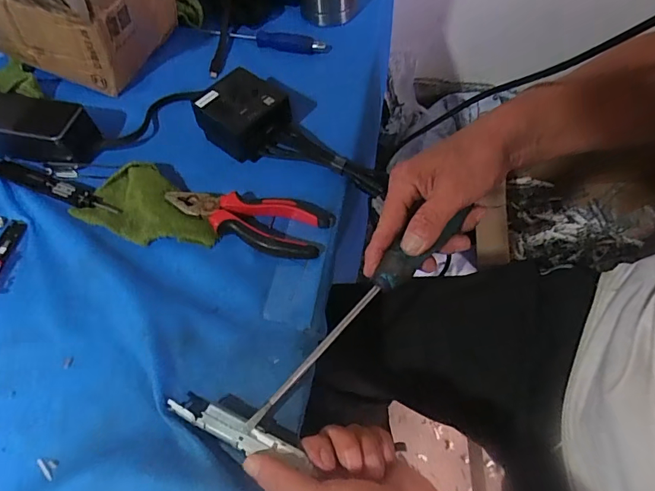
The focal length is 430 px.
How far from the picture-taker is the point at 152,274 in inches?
15.31

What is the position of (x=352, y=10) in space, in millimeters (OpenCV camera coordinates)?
(32, -310, 570)

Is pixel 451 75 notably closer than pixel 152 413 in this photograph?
No

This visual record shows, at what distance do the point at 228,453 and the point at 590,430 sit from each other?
29.1cm

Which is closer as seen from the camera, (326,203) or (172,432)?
(172,432)

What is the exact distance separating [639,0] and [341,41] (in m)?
0.636

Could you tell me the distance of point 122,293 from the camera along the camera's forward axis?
14.66 inches

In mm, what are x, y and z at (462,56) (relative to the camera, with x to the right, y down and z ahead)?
(279, -393, 898)

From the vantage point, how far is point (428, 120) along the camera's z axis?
3.323 feet

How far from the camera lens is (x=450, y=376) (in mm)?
460

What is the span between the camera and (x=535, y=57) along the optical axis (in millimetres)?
915

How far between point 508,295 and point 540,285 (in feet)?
0.111

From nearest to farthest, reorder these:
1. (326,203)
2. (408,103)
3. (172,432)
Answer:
1. (172,432)
2. (326,203)
3. (408,103)

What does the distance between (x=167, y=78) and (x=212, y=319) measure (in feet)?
1.028

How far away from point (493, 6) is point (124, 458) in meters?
0.925

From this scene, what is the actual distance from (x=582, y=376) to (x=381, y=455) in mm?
213

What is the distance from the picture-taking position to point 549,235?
1.012 meters

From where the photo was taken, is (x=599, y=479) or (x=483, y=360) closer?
(x=599, y=479)

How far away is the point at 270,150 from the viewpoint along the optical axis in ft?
1.497

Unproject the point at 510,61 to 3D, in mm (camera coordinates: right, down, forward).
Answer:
(390, -393, 927)

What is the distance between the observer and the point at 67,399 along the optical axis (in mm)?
342

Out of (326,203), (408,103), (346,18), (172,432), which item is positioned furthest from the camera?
(408,103)

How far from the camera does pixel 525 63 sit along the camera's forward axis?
36.60 inches
